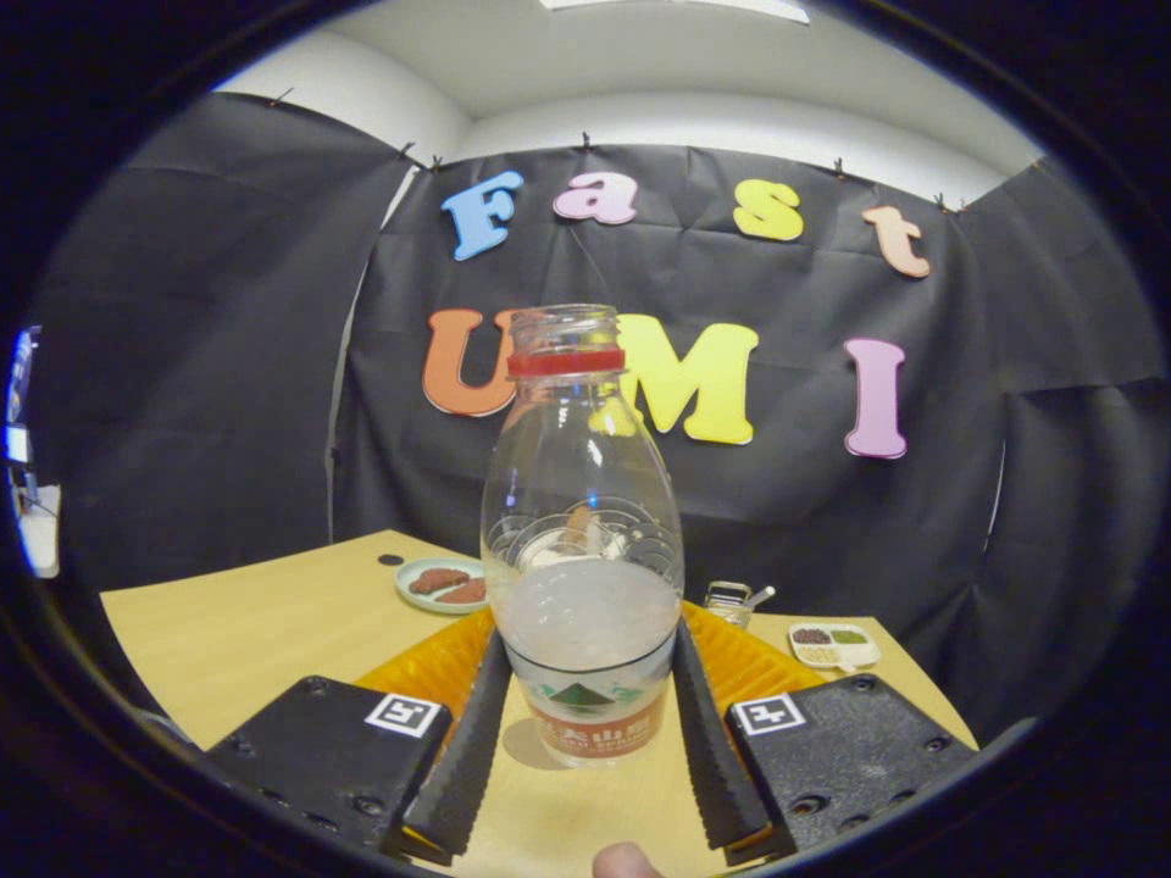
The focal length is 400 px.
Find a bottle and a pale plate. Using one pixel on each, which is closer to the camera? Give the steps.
Bottle: at (580, 516), depth ≈ 10.0 cm
Pale plate: at (406, 574), depth ≈ 67.7 cm
Compare the depths: 10.0 < 67.7
Closer to the camera: bottle
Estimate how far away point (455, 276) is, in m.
1.038
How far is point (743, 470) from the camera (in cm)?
77.7
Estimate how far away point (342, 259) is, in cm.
94.6
